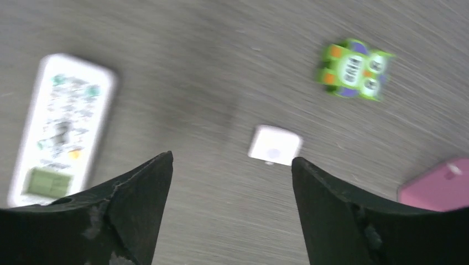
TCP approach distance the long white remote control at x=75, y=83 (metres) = 0.06
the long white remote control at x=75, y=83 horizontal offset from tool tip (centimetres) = left by 12
